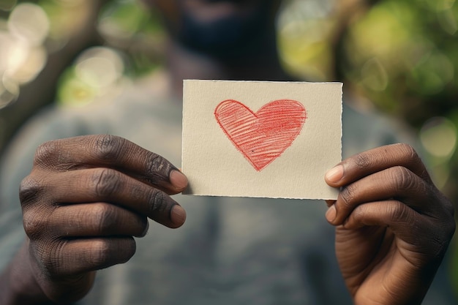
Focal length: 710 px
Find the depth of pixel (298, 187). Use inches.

roughly 17.6 in

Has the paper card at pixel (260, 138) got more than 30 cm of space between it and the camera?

yes

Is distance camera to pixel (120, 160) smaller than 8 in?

no

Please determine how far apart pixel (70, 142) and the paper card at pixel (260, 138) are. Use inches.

roughly 4.6 in

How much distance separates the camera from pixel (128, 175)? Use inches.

roughly 17.0 in

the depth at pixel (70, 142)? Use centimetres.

roughly 43.2 cm

